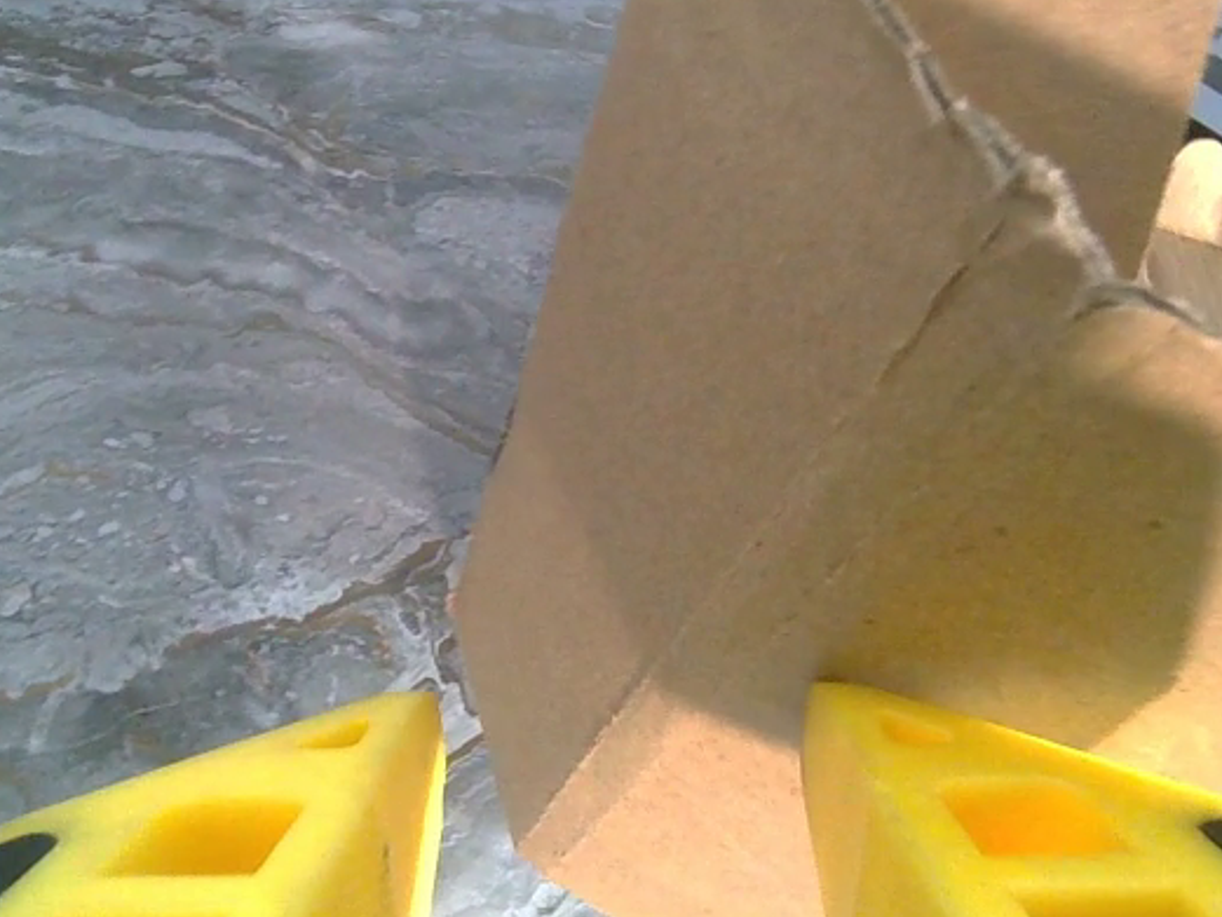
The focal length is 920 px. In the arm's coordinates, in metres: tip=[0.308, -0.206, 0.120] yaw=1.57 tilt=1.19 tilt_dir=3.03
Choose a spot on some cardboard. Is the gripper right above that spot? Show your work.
Cardboard: at (861, 425)
Where the gripper would land: (564, 816)
Error right in the picture ~ 0.011 m
Error up in the picture ~ 0.012 m
Picture right, in the arm's axes = (cos(yaw), sin(yaw)) = (cos(1.57), sin(1.57)) = (0.001, 1.000)
Picture up, in the arm's axes = (-sin(yaw), cos(yaw)) = (-1.000, 0.001)
Move = error right * picture right + error up * picture up = 0.011 * (0.001, 1.000) + 0.012 * (-1.000, 0.001) = (-0.012, 0.011) m
Target = tip + move = (0.308, -0.206) + (-0.012, 0.011) = (0.296, -0.195) m
Distance to move = sqrt((-0.012)**2 + 0.011**2) = 0.016 m
Lined up (within 0.02 m)? 0.016 < 0.02, so yes
